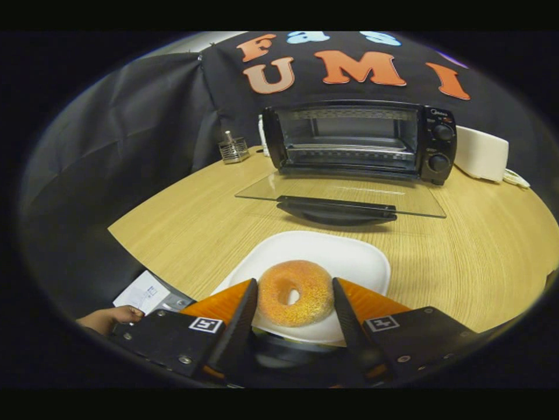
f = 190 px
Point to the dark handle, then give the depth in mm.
(336, 208), 238 mm

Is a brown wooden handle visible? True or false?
False.

